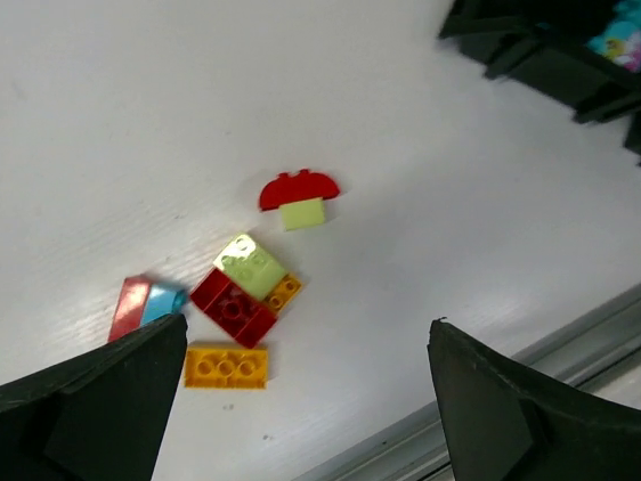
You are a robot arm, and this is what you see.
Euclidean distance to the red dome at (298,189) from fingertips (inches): 8.0
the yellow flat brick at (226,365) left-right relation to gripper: left
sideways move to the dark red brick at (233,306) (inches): left by 2.4
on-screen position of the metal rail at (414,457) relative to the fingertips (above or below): below
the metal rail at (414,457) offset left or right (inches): right by 3.5
